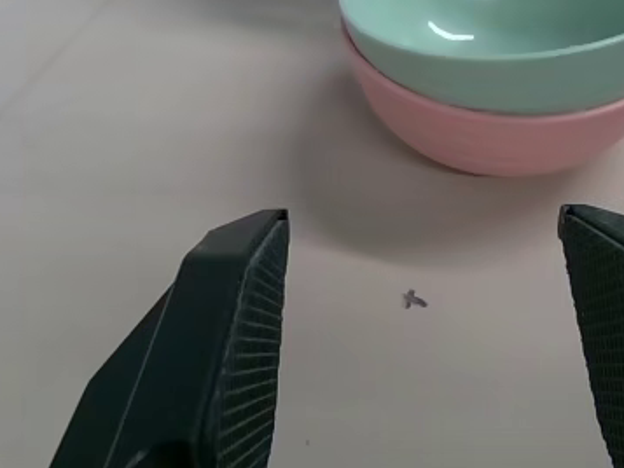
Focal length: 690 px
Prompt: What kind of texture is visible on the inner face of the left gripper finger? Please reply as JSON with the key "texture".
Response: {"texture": "ridged"}

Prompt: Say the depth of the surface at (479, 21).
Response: ~0.310m

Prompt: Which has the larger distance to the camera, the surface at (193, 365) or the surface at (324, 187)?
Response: the surface at (324, 187)

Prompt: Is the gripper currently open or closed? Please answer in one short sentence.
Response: The gripper is open.

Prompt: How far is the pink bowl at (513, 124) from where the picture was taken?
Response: ~0.224m

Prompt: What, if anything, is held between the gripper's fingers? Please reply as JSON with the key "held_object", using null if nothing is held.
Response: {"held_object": null}

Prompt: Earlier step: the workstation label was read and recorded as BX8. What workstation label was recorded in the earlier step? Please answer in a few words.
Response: Workstation label BX8

